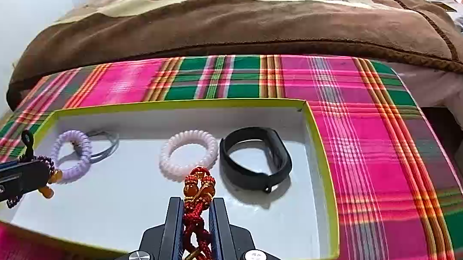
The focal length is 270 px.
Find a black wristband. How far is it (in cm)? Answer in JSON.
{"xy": [237, 174], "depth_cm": 19.9}
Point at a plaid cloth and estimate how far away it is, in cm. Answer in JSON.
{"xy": [407, 237], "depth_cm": 14.3}
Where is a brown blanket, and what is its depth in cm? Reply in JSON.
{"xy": [340, 9], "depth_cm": 67.0}
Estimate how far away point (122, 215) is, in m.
0.20
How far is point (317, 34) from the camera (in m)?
0.59
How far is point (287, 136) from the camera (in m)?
0.24
